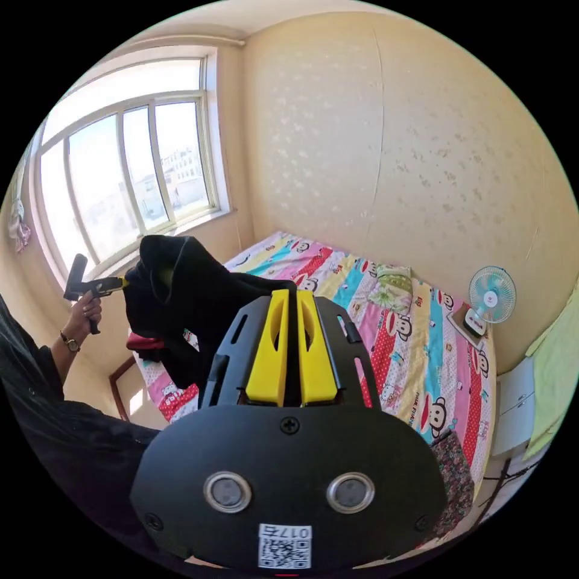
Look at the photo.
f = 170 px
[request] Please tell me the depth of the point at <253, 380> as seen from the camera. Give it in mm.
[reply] Approximately 63 mm.
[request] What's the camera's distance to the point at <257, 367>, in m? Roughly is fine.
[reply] Approximately 0.07 m.
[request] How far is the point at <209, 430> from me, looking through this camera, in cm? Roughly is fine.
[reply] Approximately 4 cm.
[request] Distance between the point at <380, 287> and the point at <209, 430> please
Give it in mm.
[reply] Approximately 1176 mm.
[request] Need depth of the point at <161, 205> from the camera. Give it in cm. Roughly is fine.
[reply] Approximately 114 cm.
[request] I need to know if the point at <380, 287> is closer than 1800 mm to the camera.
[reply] Yes.
